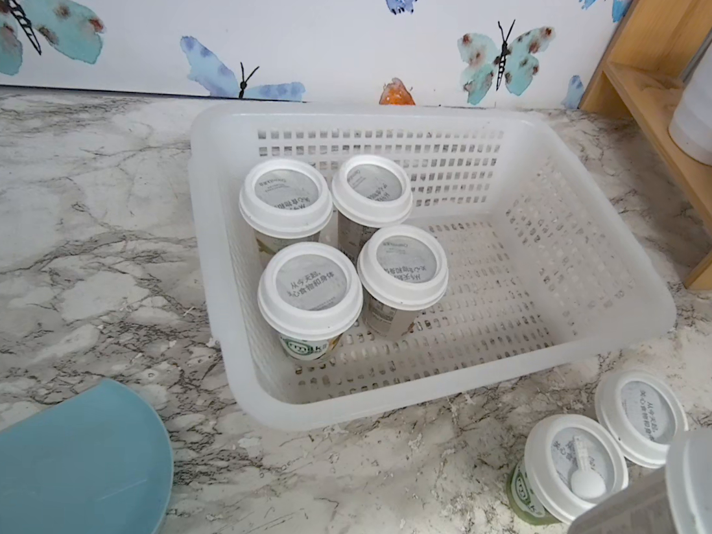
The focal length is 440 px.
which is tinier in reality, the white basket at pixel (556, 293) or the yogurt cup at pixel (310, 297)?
the yogurt cup
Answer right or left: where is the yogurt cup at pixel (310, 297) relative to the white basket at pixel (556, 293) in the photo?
left
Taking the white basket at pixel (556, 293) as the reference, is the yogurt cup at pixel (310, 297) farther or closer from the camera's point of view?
closer
